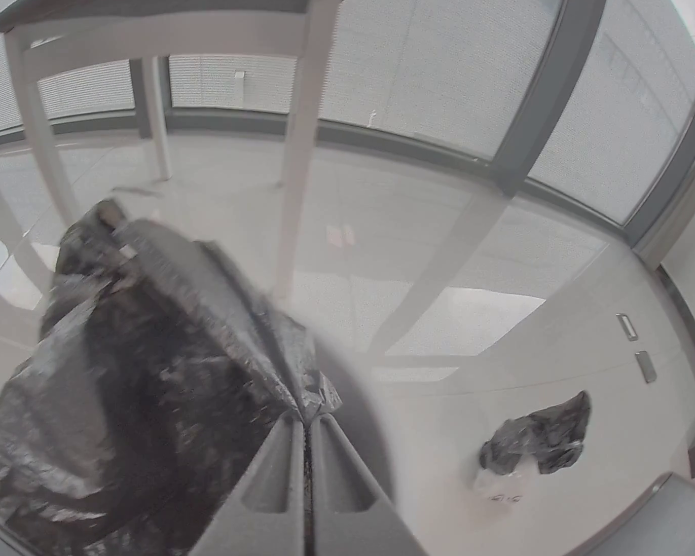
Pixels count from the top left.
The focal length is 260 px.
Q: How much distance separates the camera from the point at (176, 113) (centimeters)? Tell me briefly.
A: Somewhere near 75.2 cm.
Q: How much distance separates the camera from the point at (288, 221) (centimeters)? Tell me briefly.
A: Somewhere near 33.4 cm.
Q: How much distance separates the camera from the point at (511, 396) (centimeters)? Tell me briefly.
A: Somewhere near 43.8 cm.
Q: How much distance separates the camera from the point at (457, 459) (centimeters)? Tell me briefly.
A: Somewhere near 34.2 cm.
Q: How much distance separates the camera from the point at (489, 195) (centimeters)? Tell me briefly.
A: Somewhere near 101.2 cm.
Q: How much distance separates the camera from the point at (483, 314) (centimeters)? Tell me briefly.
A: Somewhere near 55.5 cm.
